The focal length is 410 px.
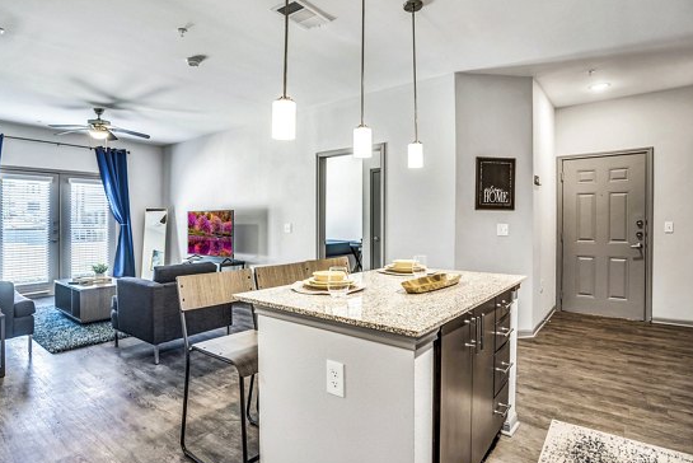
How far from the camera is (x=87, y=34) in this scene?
3.05 metres

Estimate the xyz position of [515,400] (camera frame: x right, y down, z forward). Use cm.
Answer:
(111, 111, 274)

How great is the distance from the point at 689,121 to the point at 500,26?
9.90 ft

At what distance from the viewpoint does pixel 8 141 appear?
5.81 metres

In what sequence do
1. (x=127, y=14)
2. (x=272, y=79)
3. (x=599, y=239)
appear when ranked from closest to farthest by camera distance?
(x=127, y=14) → (x=272, y=79) → (x=599, y=239)

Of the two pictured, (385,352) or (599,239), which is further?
(599,239)

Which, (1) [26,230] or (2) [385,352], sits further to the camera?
(1) [26,230]

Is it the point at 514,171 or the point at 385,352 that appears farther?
the point at 514,171

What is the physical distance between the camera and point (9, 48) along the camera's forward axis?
329 cm

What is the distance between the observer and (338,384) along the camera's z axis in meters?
1.52

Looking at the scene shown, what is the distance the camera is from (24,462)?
6.75 ft

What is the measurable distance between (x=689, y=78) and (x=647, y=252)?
6.21ft

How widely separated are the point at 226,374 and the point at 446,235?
2.37 m

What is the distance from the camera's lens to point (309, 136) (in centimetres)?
520

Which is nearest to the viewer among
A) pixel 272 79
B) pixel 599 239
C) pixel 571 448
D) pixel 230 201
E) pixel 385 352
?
pixel 385 352

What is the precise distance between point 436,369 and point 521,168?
3252 mm

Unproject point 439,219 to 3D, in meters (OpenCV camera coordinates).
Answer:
(0.92, -0.12, 4.10)

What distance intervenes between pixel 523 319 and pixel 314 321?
3323mm

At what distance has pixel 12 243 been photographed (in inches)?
232

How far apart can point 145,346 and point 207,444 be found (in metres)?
2.03

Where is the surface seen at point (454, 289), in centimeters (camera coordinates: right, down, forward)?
(54, 29, 205)

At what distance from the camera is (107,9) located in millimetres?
2680

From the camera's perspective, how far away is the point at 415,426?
4.47 feet
